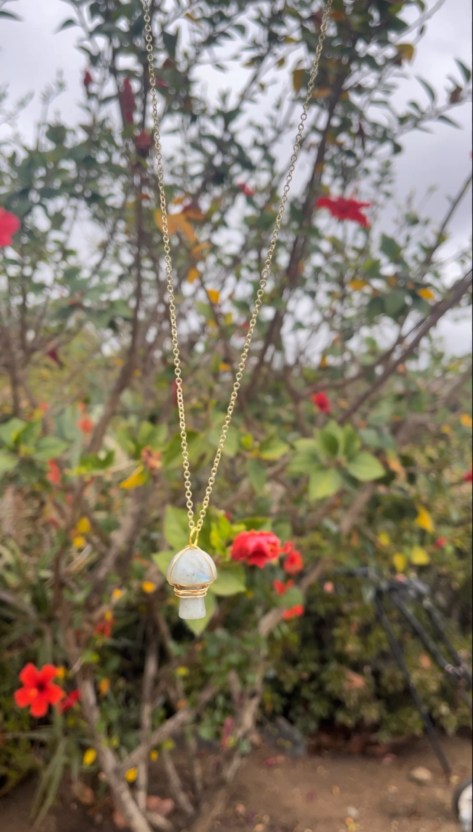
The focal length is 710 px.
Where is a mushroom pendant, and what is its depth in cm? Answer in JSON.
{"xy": [191, 580], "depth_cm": 23.6}
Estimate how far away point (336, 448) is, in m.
0.314
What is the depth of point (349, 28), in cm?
34.0
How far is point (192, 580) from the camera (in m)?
0.237
